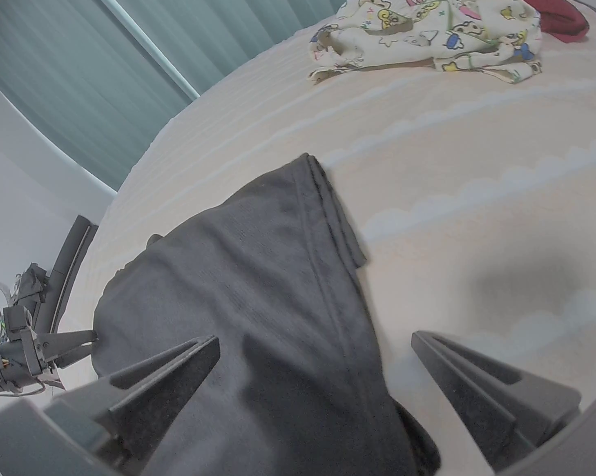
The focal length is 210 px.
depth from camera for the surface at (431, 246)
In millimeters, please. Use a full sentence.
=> The camera is separated from the surface at (431, 246) by 97mm.
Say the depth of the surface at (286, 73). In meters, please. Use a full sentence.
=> The distance from the camera to the surface at (286, 73) is 0.377m.
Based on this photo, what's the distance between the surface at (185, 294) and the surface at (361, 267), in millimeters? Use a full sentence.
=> As the crow flies, the surface at (185, 294) to the surface at (361, 267) is 128mm.
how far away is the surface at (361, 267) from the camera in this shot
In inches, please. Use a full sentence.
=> From the lens, the surface at (361, 267) is about 4.4in away.
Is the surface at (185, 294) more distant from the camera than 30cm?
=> No.
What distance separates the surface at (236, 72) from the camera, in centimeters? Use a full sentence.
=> From the viewpoint of this photo, the surface at (236, 72) is 83.3cm away.
